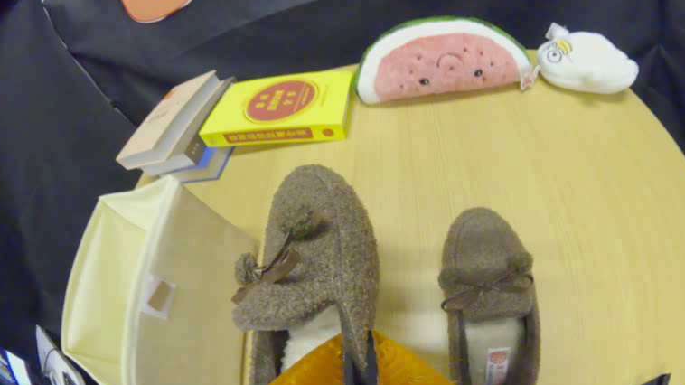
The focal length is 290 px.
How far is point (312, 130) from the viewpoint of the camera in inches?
17.41

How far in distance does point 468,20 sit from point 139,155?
0.64 m

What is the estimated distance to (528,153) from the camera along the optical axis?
341 mm

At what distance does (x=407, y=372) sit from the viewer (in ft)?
0.30

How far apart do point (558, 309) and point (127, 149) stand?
2.518 ft

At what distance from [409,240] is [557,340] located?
203 millimetres

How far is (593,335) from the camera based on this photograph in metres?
0.17

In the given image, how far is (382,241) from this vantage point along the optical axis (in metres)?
0.31

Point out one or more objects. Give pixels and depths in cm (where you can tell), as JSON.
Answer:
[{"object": "watermelon plush", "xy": [442, 61], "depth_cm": 38.7}, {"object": "yellow box", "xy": [282, 108], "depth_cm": 46.9}, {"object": "cream fabric storage box", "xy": [144, 302], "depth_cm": 17.3}, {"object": "fuzzy brown slipper", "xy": [318, 248]}, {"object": "wooden table", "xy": [597, 239], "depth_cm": 23.2}, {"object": "white plush toy", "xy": [586, 61], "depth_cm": 30.0}]

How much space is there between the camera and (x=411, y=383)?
3.27 inches

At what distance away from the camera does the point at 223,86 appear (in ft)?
1.95

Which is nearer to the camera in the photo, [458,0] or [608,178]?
[608,178]

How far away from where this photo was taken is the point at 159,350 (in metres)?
0.17

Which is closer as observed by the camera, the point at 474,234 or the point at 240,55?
the point at 474,234

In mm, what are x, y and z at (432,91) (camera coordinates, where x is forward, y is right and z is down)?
(440, 144, -194)

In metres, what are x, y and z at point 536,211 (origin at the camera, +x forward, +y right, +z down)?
(0.283, 0.223, 0.023)

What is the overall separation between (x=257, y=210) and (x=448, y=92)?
15.51 inches

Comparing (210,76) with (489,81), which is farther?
(210,76)
